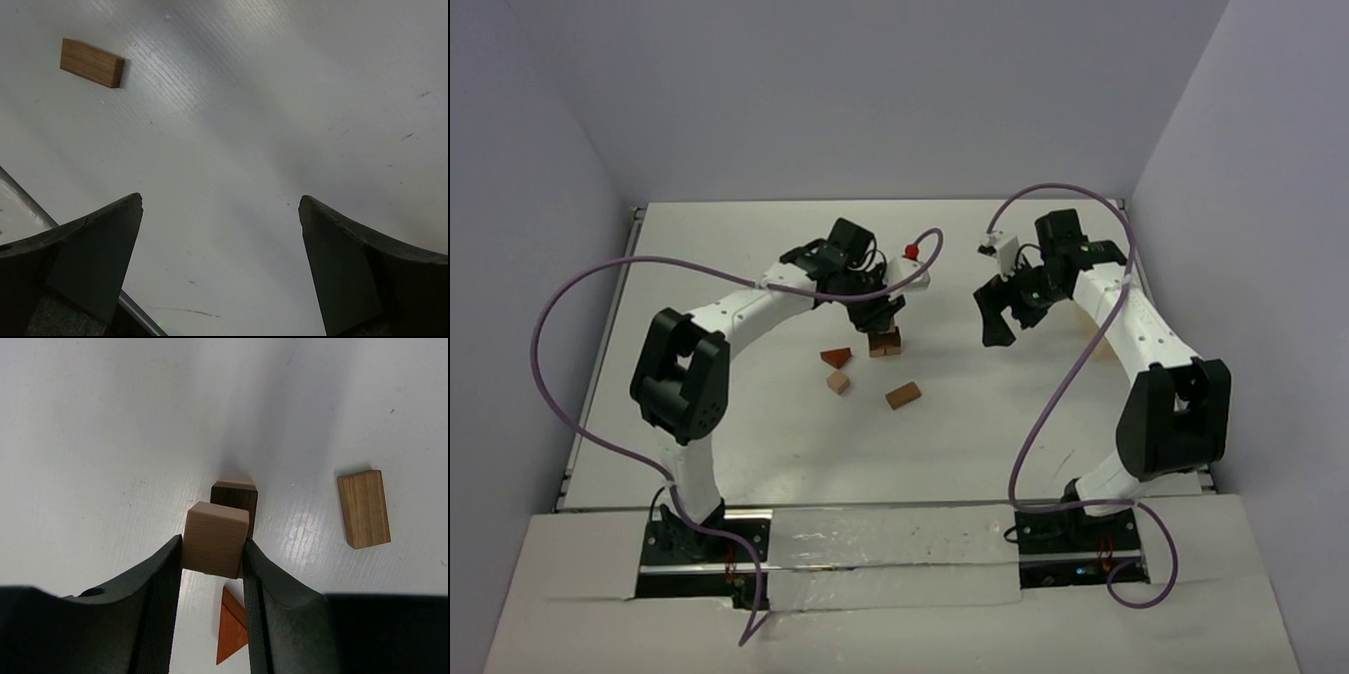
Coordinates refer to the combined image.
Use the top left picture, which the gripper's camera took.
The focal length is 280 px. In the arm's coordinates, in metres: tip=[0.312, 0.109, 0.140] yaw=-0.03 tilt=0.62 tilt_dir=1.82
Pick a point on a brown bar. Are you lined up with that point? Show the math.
Brown bar: pixel (92, 63)
Where the gripper would land if lowered straight down: (251, 149)
Error right in the image ~ -0.154 m
Error up in the image ~ 0.082 m
Image right, in the arm's axes = (cos(yaw), sin(yaw)) = (cos(-0.03), sin(-0.03)) = (1.000, -0.030)
Image up, in the arm's axes = (-sin(yaw), cos(yaw)) = (0.030, 1.000)
Move = error right * image right + error up * image up = -0.154 * (1.000, -0.030) + 0.082 * (0.030, 1.000) = (-0.152, 0.087) m
New position = tip + move = (0.312, 0.109) + (-0.152, 0.087) = (0.160, 0.196) m
Length of the move = sqrt((-0.152)**2 + 0.087**2) = 0.175 m
Lined up (within 0.02 m)? 0.175 >= 0.02, so no
